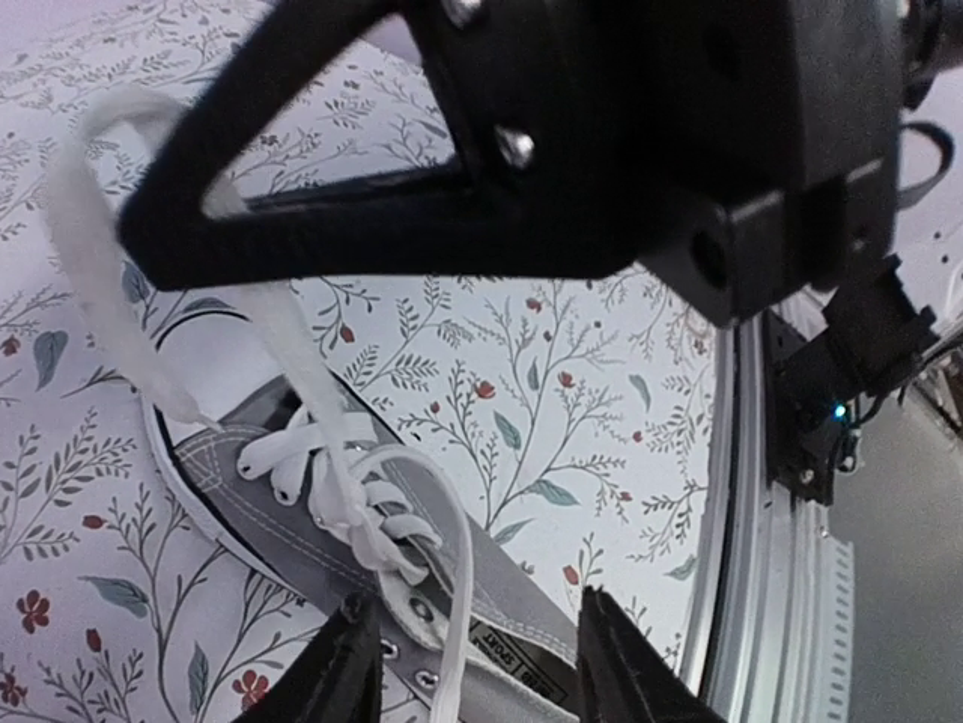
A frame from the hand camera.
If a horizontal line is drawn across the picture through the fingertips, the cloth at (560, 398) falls above it.
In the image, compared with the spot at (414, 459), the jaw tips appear lower.
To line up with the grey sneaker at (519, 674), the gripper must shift right.
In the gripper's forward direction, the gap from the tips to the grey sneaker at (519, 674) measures 1 inch.
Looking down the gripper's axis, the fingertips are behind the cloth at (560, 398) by 8 inches.
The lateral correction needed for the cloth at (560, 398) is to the right.
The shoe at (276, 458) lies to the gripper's left.
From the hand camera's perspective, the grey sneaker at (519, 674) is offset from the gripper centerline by 3 inches down.
